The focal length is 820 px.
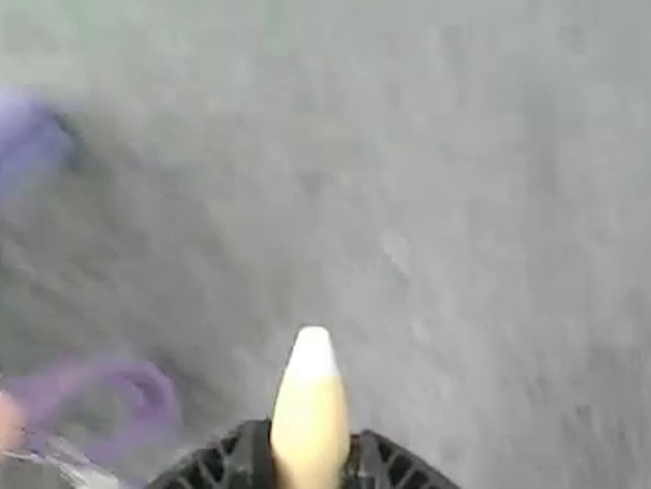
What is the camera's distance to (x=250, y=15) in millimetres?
333

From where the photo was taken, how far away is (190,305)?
0.29m

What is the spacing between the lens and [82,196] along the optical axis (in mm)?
304

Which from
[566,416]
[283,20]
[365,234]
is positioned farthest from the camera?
[283,20]

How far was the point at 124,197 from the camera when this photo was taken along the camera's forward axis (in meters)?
0.30

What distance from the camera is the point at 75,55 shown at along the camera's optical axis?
325 mm

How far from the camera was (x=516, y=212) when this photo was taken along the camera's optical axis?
304mm

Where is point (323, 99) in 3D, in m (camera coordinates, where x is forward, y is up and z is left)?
(0.320, 0.055, 0.000)

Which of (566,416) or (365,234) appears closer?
(566,416)

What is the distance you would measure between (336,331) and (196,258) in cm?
5.7

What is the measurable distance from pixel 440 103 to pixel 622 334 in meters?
0.11

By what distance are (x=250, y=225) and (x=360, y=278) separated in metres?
0.04

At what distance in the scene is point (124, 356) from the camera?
11.10 inches

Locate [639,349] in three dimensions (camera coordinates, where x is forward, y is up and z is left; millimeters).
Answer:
(284, -37, -111)

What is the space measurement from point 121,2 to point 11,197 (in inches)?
3.50

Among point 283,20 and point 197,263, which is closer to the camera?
point 197,263

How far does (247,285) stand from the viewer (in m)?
0.29

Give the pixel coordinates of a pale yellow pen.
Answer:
(307,409)
